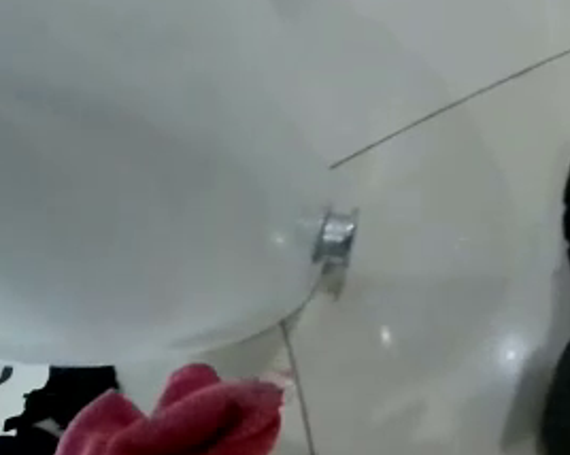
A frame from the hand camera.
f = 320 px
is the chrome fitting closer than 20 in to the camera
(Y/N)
Y.
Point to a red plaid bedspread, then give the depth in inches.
No red plaid bedspread in this image.
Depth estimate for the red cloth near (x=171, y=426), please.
3.1 in.
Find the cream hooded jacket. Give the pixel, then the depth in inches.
Can't see any cream hooded jacket.
